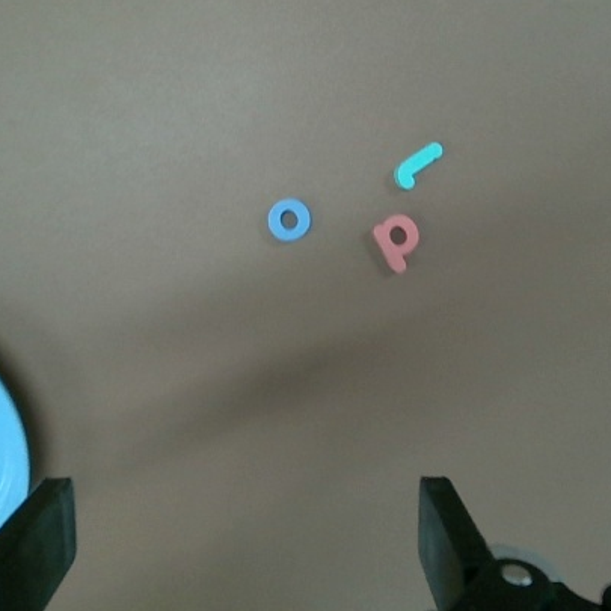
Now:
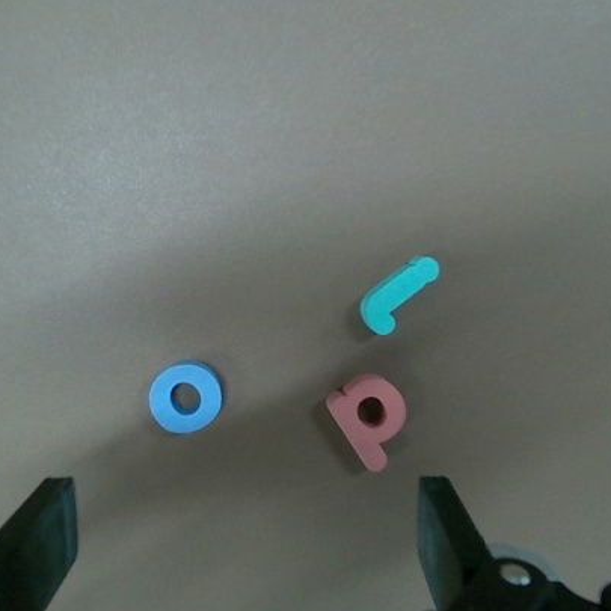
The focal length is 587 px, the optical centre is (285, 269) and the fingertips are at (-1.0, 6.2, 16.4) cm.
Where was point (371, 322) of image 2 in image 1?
[400, 181]
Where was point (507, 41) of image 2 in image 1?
[492, 12]
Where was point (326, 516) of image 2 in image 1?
[368, 301]
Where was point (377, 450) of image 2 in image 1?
[401, 259]
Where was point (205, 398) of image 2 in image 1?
[300, 220]
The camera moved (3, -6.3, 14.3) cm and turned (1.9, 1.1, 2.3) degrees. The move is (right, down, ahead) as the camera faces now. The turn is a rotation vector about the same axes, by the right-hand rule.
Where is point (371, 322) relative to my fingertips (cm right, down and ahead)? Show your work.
Same point in image 1: (400, 181)
Lens distortion: small
With the camera's turn undone = (400, 181) rotated by (-1.9, -1.1, -2.3) degrees = (385, 197)
Disparity in y = 197 - 322 = -125 px
Pixels from centre = 197 - 269 = -72 px
Depth = (focal length × move down - pixels from centre × move ahead) / disparity = (587 × (-6.3) - (-72) × 14.3) / (-125) = (-3698.1 - (-1029.6)) / (-125) = -2668.5 / (-125) = 21.3 cm
Right of the camera = (x - centre x) × depth / focal length = (371 - 285) × 21.3 / 587 = 3.1 cm
Down from the camera = (y - centre y) × depth / focal length = (322 - 269) × 21.3 / 587 = 1.9 cm
Offset = (right, down, depth) - fingertips = (3.1, 1.9, 21.3) - (-1.0, 6.2, 16.4) = (4.1, -4.3, 4.9) cm
Between the fingers? no
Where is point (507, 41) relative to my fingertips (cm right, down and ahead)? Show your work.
Same point in image 1: (492, 12)
Lens distortion: small
With the camera's turn undone = (492, 12) rotated by (-1.9, -1.1, -2.3) degrees = (467, 29)
Disparity in x = 467 - 507 = -40 px
Pixels from centre = 467 - 285 = 182 px
Depth = (focal length × move right - pixels from centre × move ahead) / disparity = (587 × 3 - 182 × 14.3) / (-40) = (1761 - 2602.6) / (-40) = -841.6 / (-40) = 21.0 cm
Right of the camera = (x - centre x) × depth / focal length = (507 - 285) × 21.0 / 587 = 7.9 cm
Down from the camera = (y - centre y) × depth / focal length = (41 - 269) × 21.0 / 587 = -8.2 cm
Offset = (right, down, depth) - fingertips = (7.9, -8.2, 21.0) - (-1.0, 6.2, 16.4) = (8.9, -14.4, 4.6) cm
Between the fingers? no
